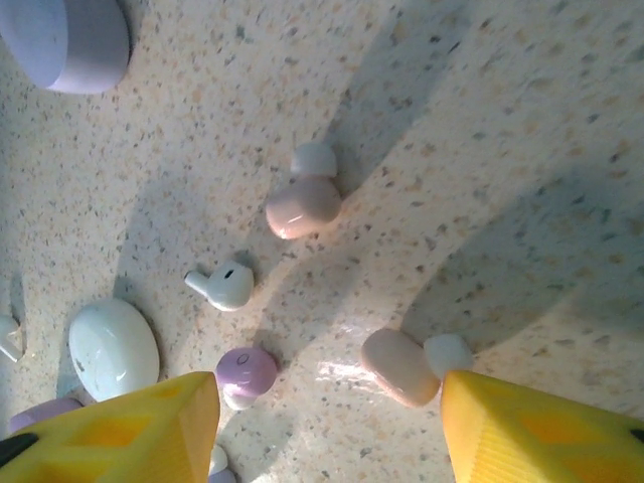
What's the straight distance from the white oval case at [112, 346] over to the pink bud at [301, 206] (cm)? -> 11.1 centimetres.
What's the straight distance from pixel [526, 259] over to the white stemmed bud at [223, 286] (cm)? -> 8.7 centimetres.
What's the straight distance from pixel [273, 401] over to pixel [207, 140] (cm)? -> 9.4 centimetres.
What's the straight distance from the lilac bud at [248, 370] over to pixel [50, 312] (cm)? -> 17.2 centimetres.
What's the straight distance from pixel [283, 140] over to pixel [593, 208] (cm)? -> 8.0 centimetres.
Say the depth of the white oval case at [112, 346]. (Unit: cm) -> 15.9 centimetres.
